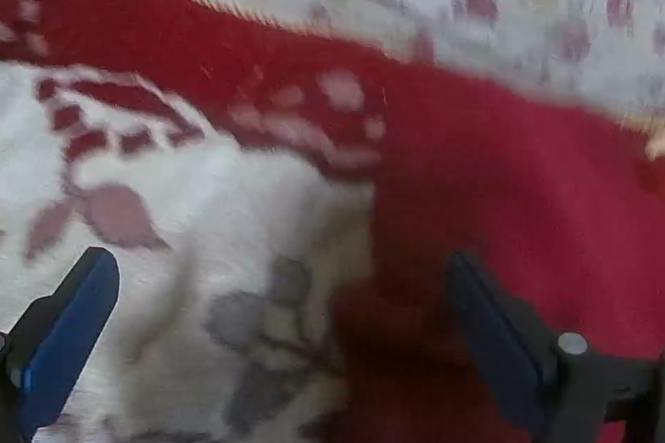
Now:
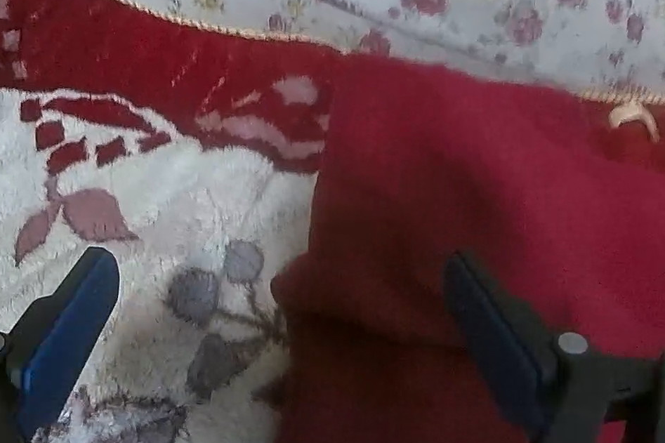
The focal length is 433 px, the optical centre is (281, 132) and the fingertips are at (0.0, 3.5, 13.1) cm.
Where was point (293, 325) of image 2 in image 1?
[348, 357]
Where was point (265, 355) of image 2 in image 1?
[311, 387]
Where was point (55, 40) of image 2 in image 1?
[78, 14]
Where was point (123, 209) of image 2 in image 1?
[151, 211]
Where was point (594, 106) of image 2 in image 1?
[632, 134]
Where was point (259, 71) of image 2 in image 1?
[300, 67]
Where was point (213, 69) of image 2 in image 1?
[249, 59]
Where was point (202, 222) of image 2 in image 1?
[243, 234]
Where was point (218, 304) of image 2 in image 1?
[260, 329]
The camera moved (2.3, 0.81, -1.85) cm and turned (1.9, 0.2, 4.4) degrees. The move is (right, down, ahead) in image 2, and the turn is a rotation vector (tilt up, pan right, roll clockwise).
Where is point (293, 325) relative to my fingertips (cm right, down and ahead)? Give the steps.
Match in image 1: (348, 357)
Lens distortion: too large to triangulate
Estimated depth ≈ 14.9 cm
Right of the camera ≈ 0.5 cm
Down from the camera ≈ 7.1 cm
From the fingertips = (right, down, depth) − fingertips = (0.5, 7.1, 14.9) − (0.0, 3.5, 13.1) = (0.5, 3.6, 1.8) cm
Between the fingers? no
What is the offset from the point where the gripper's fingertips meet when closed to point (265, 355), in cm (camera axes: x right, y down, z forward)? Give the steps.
Match in image 1: (311, 387)
Lens distortion: too large to triangulate
Estimated depth ≈ 14.5 cm
Right of the camera ≈ -0.6 cm
Down from the camera ≈ 8.3 cm
From the fingertips = (right, down, depth) − fingertips = (-0.6, 8.3, 14.5) − (0.0, 3.5, 13.1) = (-0.6, 4.8, 1.4) cm
Between the fingers? no
